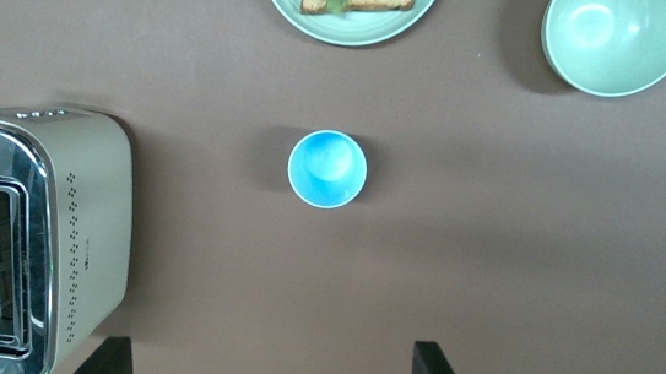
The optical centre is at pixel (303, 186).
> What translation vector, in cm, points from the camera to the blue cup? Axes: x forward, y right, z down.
(54.7, 2.9, -2.1)
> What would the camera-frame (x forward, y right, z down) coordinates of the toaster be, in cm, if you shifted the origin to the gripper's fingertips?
(26.0, -20.3, -1.1)
